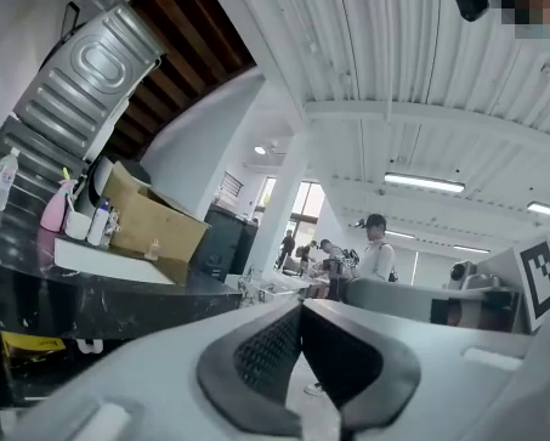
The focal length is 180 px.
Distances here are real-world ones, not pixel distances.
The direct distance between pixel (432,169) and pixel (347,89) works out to 1.9 m.
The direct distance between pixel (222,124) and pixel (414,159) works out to 2.6 m.
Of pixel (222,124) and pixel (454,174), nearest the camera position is pixel (222,124).
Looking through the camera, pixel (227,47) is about 1.4 m away.
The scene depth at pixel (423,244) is 4.1 m.
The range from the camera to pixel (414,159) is 2.2 m.
